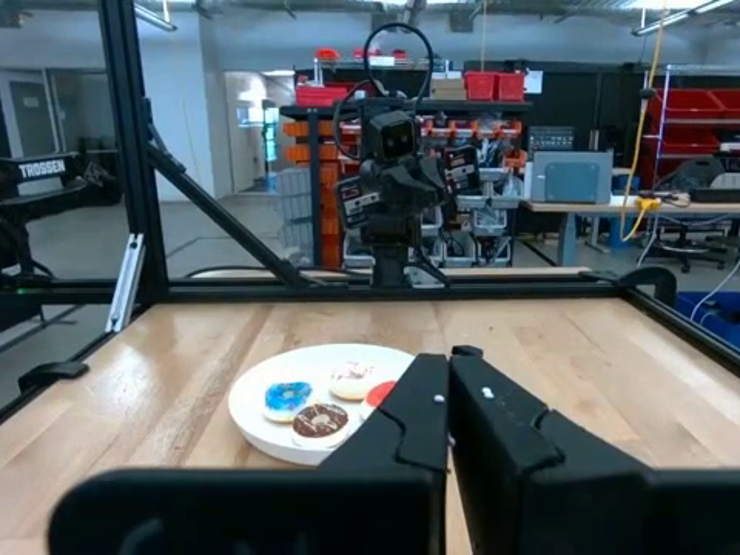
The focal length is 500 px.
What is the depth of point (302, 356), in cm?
52.6
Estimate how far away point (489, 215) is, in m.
2.063
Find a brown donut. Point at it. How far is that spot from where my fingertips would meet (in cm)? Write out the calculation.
Where the fingertips would meet: pixel (445, 363), depth ~ 10.9 cm
Brown donut: pixel (321, 418), depth ~ 42.2 cm
Ahead = object depth - fingertip depth = 42.2 - 10.9 = 31.3 cm
Right of the fingertips ~ -7.4 cm
Down from the fingertips ~ 10.0 cm
Distance = sqrt(ahead**2 + right**2 + down**2) = sqrt(31.3**2 + (-7.4)**2 + 10.0**2) = 33.7 cm
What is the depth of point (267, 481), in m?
0.035
